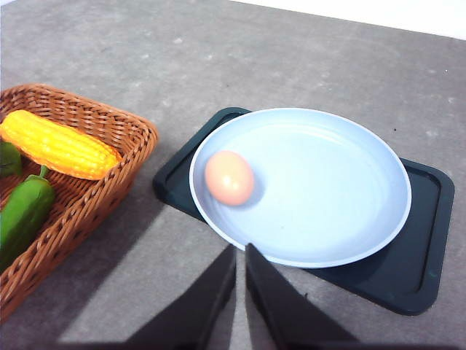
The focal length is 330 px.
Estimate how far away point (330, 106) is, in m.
0.422
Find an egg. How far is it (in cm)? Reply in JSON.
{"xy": [228, 175], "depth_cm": 28.2}
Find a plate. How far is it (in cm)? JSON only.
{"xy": [329, 202], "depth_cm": 30.7}
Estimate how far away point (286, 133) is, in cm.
36.5
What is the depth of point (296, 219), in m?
0.294
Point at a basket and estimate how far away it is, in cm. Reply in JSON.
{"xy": [84, 202], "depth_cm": 24.5}
